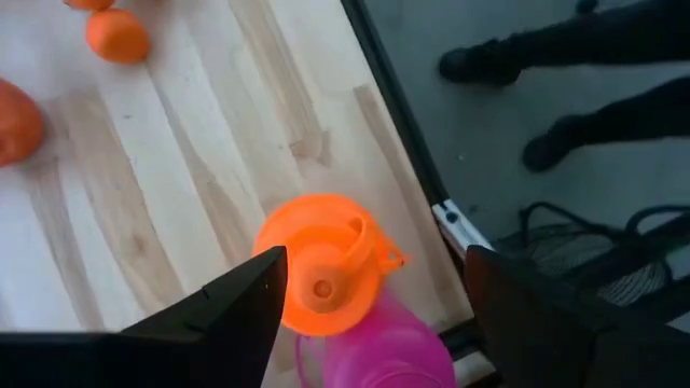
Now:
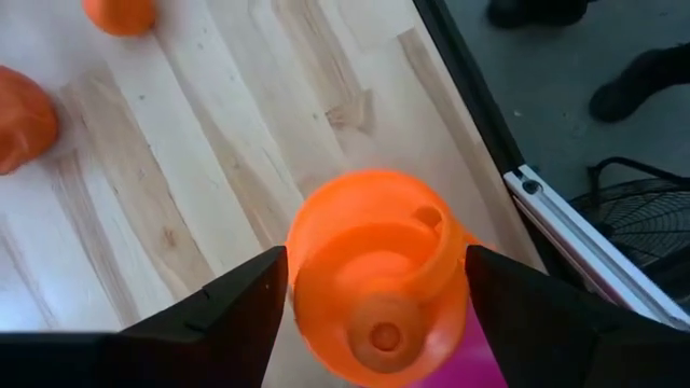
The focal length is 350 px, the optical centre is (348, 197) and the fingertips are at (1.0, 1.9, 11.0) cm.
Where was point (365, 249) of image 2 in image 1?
[316, 242]
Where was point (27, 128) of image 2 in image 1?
[17, 136]
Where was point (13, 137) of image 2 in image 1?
[3, 144]
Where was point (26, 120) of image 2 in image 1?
[18, 129]
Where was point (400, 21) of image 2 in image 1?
[356, 76]
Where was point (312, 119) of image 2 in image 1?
[278, 149]
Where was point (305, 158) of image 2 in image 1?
[269, 181]
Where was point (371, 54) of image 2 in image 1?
[331, 101]
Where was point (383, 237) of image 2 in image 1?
[328, 235]
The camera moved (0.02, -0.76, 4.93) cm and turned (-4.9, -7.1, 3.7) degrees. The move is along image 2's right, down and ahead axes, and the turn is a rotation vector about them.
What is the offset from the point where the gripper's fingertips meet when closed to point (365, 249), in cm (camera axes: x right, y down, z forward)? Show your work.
Same point in image 1: (316, 242)
Lens distortion: small
Without the rotation = (316, 242) rotated by (4.9, 7.1, -3.7) degrees = (362, 212)
Parallax in y = 212 - 249 = -37 px
Pixels from centre = 212 - 197 = 15 px
Depth = (focal length * move down - pixels from centre * move ahead) / parallax = (350 * (-0.76) - 15 * 4.93) / (-37) = (-266 - 73.95) / (-37) = -339.95 / (-37) = 9.2 cm
Right of the camera = (x - centre x) * depth / focal length = (365 - 348) * 9.2 / 350 = 0.4 cm
Down from the camera = (y - centre y) * depth / focal length = (249 - 197) * 9.2 / 350 = 1.4 cm
Offset = (right, down, depth) - fingertips = (0.4, 1.4, 9.2) - (1.0, 1.9, 11.0) = (-0.6, -0.5, -1.8) cm
Between the fingers? maybe
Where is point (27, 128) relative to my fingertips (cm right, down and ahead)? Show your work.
Same point in image 1: (17, 136)
Lens distortion: small
Without the rotation = (17, 136) rotated by (4.9, 7.1, -3.7) degrees = (83, 131)
Parallax in x = 83 - 27 = 56 px
Pixels from centre = 83 - 348 = -265 px
Depth = (focal length * move right - pixels from centre * move ahead) / parallax = (350 * 0.02 - (-265) * 4.93) / 56 = (7 - (-1306.45)) / 56 = 1313.45 / 56 = 23.5 cm
Right of the camera ~ -21.8 cm
Down from the camera ~ -4.7 cm
Offset = (right, down, depth) - fingertips = (-21.8, -4.7, 23.5) - (1.0, 1.9, 11.0) = (-22.8, -6.6, 12.5) cm
Between the fingers? no
